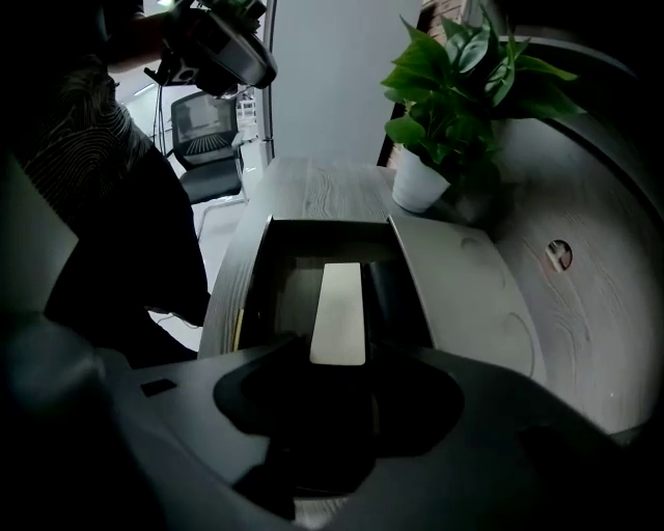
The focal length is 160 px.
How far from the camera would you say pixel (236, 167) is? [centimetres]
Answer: 82.9
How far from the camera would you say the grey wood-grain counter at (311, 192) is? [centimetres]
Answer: 26.0
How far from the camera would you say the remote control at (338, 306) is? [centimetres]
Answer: 11.9
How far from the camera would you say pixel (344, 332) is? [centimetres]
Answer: 10.8
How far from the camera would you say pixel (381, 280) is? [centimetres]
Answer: 14.4
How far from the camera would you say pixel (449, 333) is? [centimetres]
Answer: 10.1
